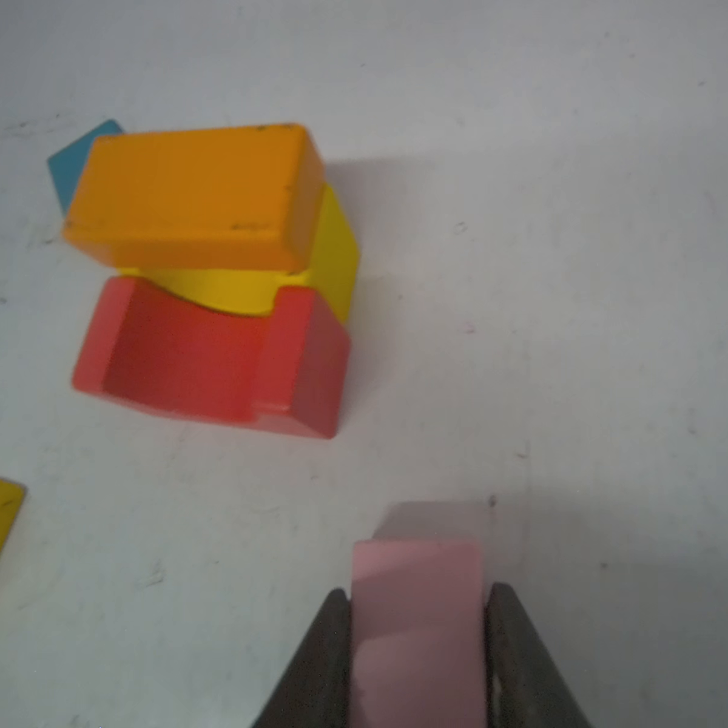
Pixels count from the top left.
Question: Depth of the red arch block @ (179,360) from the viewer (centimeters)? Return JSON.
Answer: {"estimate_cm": 11.0}

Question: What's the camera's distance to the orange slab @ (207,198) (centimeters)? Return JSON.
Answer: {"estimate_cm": 9.2}

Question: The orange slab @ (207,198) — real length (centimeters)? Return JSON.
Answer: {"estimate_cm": 6.1}

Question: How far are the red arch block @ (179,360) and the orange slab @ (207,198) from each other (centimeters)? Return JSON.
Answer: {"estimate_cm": 4.2}

